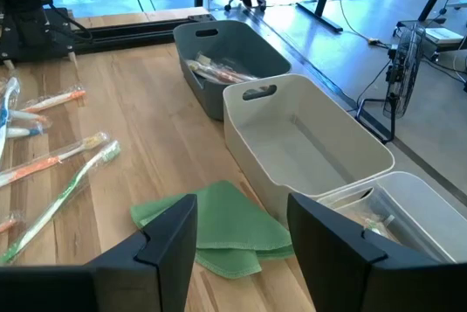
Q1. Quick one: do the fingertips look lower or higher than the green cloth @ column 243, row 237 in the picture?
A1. The fingertips are higher in the picture.

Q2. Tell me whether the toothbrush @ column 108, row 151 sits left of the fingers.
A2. yep

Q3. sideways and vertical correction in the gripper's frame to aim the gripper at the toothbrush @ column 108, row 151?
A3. The alignment correction needed for the toothbrush @ column 108, row 151 in the tool frame is 16.1 cm left and 7.3 cm down.

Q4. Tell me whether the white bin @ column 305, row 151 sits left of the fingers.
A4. nope

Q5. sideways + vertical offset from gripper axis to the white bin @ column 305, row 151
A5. The sideways and vertical offset from the gripper's axis to the white bin @ column 305, row 151 is 11.3 cm right and 8.6 cm down.

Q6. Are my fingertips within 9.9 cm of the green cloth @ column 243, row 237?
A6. nope

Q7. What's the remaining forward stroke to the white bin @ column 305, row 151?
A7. The along-axis distance from the fingertips to the white bin @ column 305, row 151 works out to 29.3 cm.

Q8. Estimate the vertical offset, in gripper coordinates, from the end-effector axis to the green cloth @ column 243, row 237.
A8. For the arm to point straight at the green cloth @ column 243, row 237, its up/down shift in the gripper's frame is 12.7 cm down.

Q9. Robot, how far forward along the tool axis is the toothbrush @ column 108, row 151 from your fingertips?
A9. The axial distance from the jaws to the toothbrush @ column 108, row 151 is 25.8 cm.

